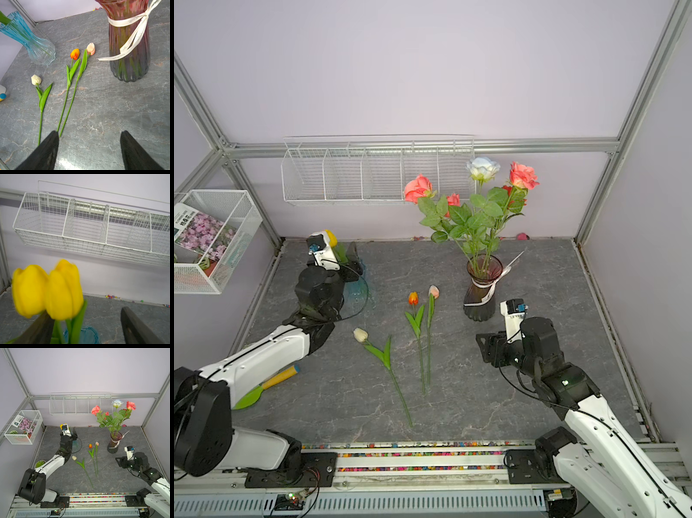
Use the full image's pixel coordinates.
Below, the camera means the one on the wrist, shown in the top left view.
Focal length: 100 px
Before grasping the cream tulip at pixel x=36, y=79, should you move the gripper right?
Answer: No
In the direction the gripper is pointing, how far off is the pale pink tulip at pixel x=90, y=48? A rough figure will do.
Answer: 31 centimeters
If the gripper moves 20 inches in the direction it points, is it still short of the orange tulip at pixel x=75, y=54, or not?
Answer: No
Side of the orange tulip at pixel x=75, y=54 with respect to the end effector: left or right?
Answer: Left
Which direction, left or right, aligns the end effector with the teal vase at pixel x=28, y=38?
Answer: Left
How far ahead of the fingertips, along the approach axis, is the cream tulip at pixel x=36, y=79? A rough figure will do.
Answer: 30 centimeters
